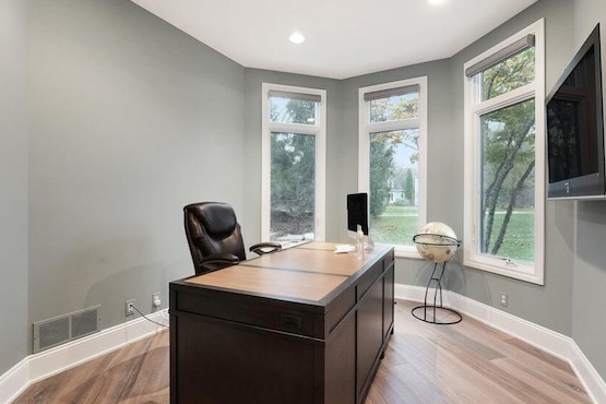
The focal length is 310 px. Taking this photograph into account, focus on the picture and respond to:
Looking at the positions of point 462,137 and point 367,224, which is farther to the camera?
point 462,137

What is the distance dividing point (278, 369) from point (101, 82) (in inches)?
98.4

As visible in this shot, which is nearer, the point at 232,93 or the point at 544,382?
the point at 544,382

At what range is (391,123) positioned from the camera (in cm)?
389

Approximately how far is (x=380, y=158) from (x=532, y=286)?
2.20 m

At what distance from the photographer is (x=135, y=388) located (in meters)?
1.98

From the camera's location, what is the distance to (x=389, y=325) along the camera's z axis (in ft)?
8.15

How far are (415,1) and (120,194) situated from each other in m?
2.93

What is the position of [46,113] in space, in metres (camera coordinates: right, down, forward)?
(-1.72, -0.60, 2.16)

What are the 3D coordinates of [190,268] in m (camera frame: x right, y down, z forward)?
(-1.17, 0.69, 3.24)

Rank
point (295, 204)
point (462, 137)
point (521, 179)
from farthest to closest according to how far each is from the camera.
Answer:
point (295, 204) → point (462, 137) → point (521, 179)

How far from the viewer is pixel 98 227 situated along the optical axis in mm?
2426

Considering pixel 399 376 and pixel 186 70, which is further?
pixel 186 70

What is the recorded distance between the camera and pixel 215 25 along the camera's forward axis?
303 cm

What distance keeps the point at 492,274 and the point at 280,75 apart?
3.40 m

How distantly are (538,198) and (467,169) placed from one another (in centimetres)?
84

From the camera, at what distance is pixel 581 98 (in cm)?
159

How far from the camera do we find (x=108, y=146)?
2.51m

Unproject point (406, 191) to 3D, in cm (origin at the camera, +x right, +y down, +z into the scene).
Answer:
(133, -13, 384)

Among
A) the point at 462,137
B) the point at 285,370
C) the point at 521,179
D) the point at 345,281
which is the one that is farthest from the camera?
the point at 462,137

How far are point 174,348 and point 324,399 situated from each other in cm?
78

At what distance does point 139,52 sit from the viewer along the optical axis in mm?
2755

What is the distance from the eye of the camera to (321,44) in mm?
3324
